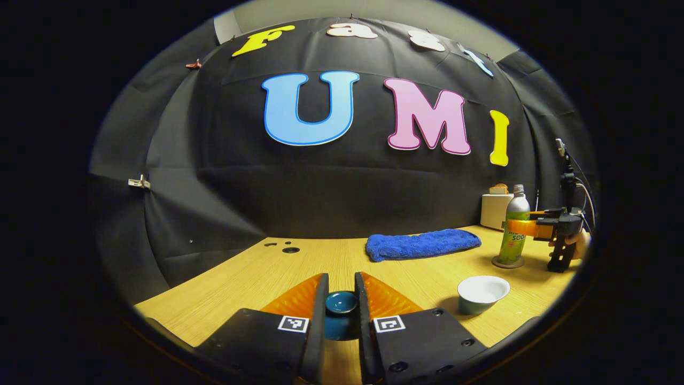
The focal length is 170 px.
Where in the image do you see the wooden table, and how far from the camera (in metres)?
(267, 278), 0.292 metres

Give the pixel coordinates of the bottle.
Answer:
[512, 249]

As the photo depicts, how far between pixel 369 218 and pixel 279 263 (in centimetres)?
34.3

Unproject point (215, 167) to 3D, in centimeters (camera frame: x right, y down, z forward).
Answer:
(-44.4, -11.7, 48.1)

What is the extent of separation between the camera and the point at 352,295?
11.0cm

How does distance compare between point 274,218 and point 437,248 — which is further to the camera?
point 274,218

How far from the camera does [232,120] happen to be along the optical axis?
1.480 feet

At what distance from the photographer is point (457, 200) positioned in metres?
0.59

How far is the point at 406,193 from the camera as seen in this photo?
0.57m

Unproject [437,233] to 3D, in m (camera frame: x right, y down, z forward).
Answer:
(0.340, 0.151, 0.520)

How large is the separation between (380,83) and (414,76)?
16.9cm

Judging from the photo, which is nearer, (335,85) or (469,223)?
(335,85)

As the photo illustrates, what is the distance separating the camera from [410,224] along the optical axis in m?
0.60

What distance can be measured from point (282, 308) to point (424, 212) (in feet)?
2.04

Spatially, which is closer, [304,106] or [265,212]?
[304,106]

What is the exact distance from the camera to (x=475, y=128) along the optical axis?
0.50m

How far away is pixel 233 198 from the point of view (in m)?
0.52

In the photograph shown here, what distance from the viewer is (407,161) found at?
1.772 ft

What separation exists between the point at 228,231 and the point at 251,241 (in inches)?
3.87

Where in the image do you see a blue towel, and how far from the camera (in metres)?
[422, 244], 0.442 metres

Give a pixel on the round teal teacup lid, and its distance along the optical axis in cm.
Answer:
(342, 302), 10.2 cm
